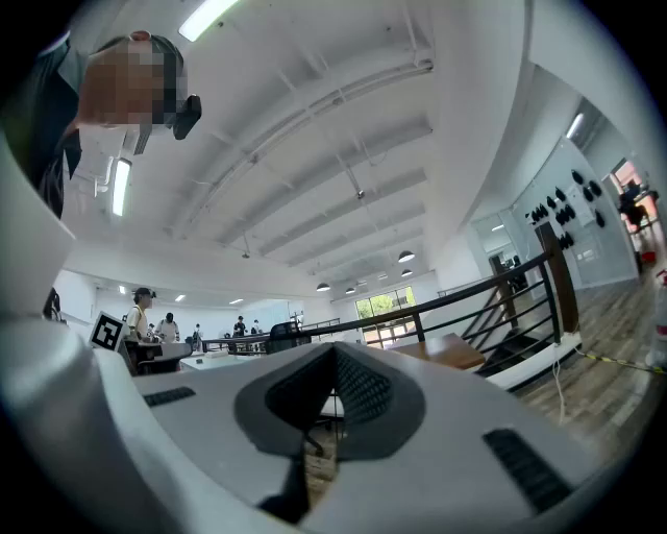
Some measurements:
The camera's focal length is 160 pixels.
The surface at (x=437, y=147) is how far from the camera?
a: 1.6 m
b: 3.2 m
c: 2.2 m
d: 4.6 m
c
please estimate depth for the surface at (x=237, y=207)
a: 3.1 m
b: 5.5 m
a
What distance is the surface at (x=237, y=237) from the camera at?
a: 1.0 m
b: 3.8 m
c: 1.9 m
b
